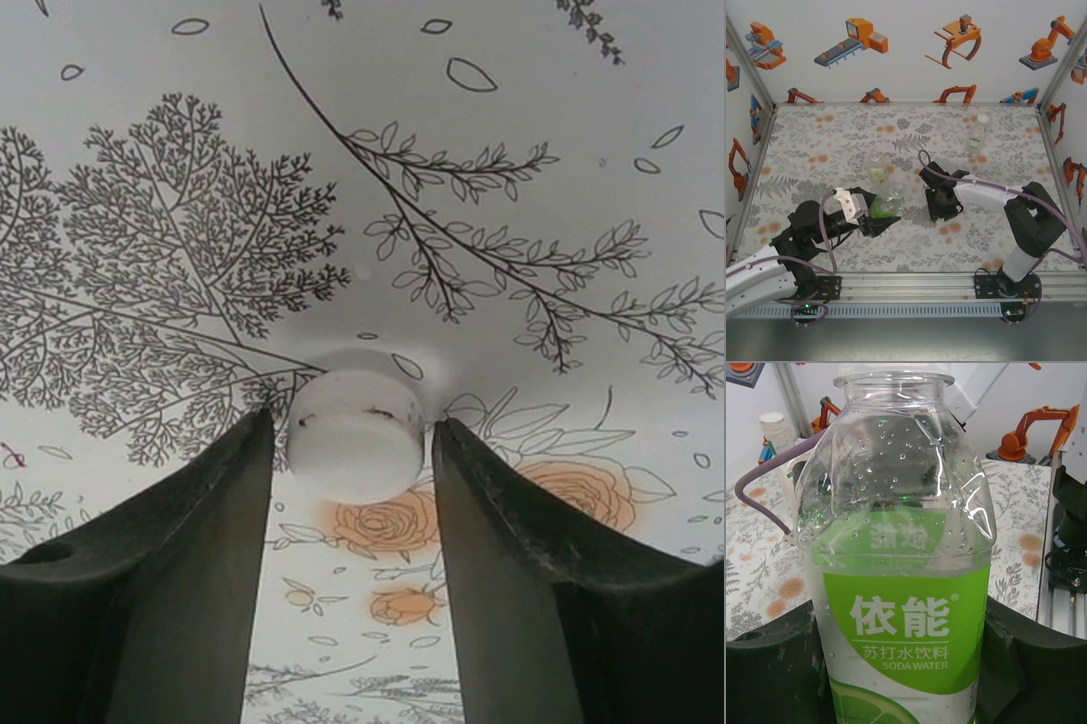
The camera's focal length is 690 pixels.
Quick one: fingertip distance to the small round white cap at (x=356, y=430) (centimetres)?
1.6 centimetres
